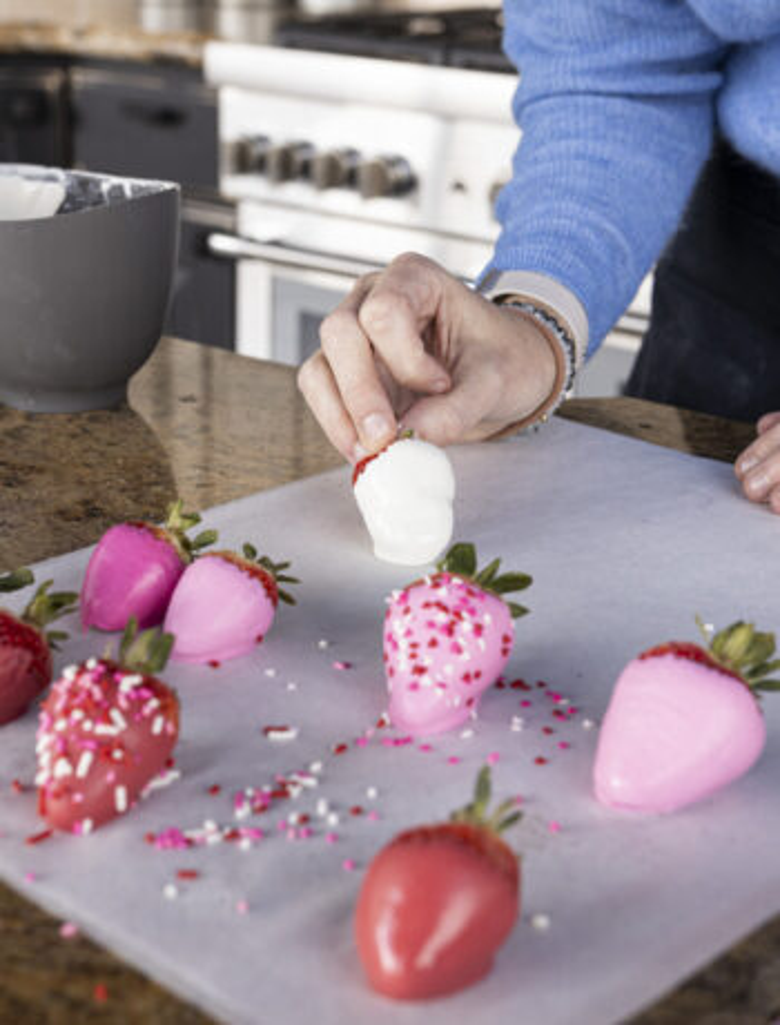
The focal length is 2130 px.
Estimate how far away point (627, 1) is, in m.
0.877
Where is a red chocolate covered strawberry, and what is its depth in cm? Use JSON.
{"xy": [440, 903], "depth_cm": 48.4}
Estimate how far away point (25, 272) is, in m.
0.759
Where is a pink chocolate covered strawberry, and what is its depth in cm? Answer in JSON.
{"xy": [105, 734], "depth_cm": 53.6}
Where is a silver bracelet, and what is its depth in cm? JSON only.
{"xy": [560, 342], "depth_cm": 81.5}
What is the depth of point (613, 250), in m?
0.871
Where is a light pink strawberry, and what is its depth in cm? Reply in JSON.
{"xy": [449, 640], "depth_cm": 58.8}
